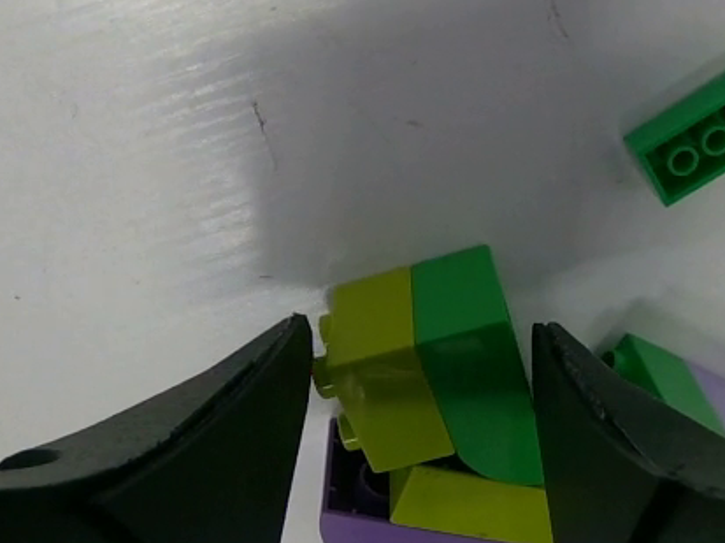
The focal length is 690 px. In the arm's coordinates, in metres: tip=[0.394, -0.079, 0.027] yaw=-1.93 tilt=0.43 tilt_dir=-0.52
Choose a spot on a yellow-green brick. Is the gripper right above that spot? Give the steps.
Yellow-green brick: at (376, 369)
Spot straight below the gripper: (419, 332)
Error right in the picture ≈ -0.009 m
Error up in the picture ≈ -0.004 m
Picture right, in the arm's axes = (cos(yaw), sin(yaw)) = (cos(-1.93), sin(-1.93)) = (-0.352, -0.936)
Picture up, in the arm's axes = (-sin(yaw), cos(yaw)) = (0.936, -0.352)
Move = error right × picture right + error up × picture up = -0.009 × (-0.352, -0.936) + (-0.004) × (0.936, -0.352) = (-0.001, 0.010) m
New position = tip + move = (0.394, -0.079) + (-0.001, 0.010) = (0.393, -0.069) m
Length of the move = √((-0.001)² + 0.010²) = 0.010 m
Lined up (within 0.02 m)? 0.010 < 0.02, so yes
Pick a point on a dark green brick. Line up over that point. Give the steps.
Dark green brick: at (476, 361)
Spot straight below the gripper: (419, 332)
Error right in the picture ≈ 0.011 m
Error up in the picture ≈ -0.001 m
Picture right, in the arm's axes = (cos(yaw), sin(yaw)) = (cos(-1.93), sin(-1.93)) = (-0.352, -0.936)
Picture up, in the arm's axes = (-sin(yaw), cos(yaw)) = (0.936, -0.352)
Move = error right × picture right + error up × picture up = 0.011 × (-0.352, -0.936) + (-0.001) × (0.936, -0.352) = (-0.005, -0.010) m
New position = tip + move = (0.394, -0.079) + (-0.005, -0.010) = (0.389, -0.089) m
Length of the move = √((-0.005)² + (-0.010)²) = 0.011 m
Lined up to begin with (within 0.02 m)? 0.011 < 0.02, so yes
